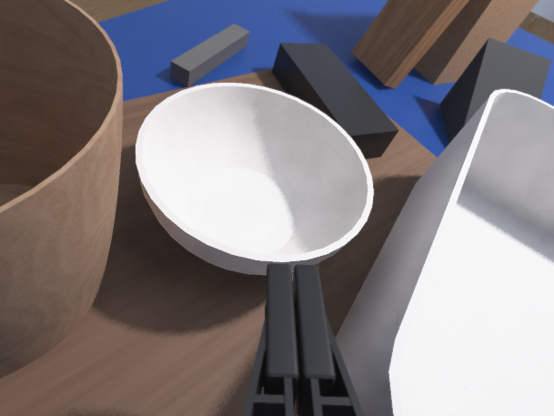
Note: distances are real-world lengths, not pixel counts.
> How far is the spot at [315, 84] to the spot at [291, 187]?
9.3 cm
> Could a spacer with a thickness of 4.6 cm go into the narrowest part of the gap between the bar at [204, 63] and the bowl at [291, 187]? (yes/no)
Yes
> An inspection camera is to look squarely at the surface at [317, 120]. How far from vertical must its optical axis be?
83°
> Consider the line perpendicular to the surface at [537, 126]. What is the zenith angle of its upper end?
90°
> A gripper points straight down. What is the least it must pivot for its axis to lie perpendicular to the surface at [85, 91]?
85°
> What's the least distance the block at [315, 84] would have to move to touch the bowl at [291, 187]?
3.0 cm
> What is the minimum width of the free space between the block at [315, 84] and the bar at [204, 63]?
3.6 cm
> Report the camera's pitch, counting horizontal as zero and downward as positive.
49°
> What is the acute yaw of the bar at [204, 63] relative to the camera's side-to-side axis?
63°
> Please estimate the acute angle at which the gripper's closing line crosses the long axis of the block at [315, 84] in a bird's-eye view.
65°
